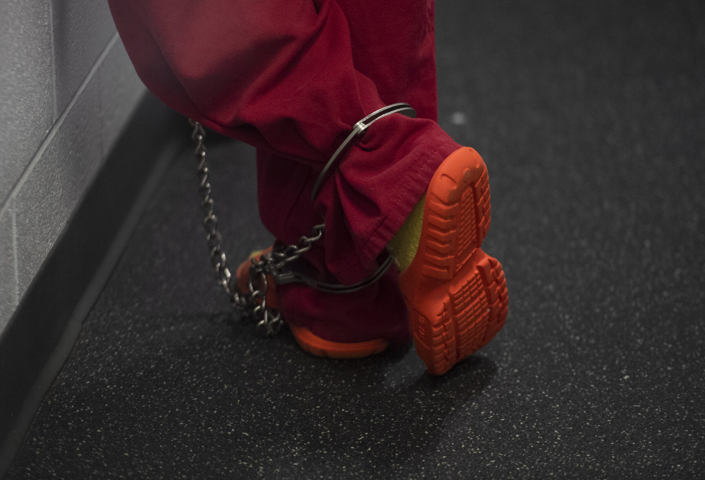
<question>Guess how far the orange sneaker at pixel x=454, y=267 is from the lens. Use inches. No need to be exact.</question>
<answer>That's 44 inches.</answer>
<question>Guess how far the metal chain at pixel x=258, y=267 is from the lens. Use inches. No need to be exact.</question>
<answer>That's 49 inches.</answer>
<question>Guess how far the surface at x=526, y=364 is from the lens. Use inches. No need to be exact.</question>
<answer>That's 50 inches.</answer>
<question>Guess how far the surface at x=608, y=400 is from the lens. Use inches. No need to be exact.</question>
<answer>That's 48 inches.</answer>
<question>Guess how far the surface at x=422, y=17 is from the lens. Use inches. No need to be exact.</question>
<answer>That's 43 inches.</answer>
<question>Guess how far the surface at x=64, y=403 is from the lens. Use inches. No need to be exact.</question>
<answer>That's 46 inches.</answer>
